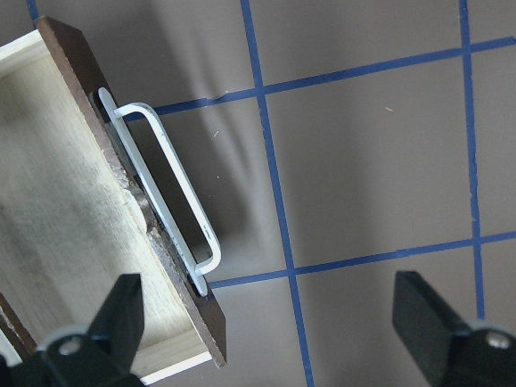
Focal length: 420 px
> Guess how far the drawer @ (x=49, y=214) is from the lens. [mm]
Around 396 millimeters
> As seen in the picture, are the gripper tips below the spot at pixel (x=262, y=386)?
No
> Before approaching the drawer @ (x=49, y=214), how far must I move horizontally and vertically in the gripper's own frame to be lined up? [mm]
196 millimeters left, 45 millimeters down
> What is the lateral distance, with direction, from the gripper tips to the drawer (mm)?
196 millimeters left
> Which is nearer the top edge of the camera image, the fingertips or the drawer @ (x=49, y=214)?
The drawer @ (x=49, y=214)
